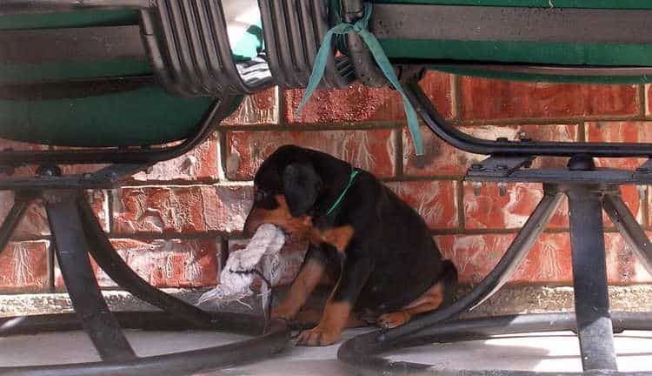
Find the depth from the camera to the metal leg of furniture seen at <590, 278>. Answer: 1.29 metres.
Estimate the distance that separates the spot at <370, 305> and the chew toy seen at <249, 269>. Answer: 0.21 metres.
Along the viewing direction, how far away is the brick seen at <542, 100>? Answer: 1.72 metres.
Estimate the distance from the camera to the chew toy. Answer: 1.61 metres.
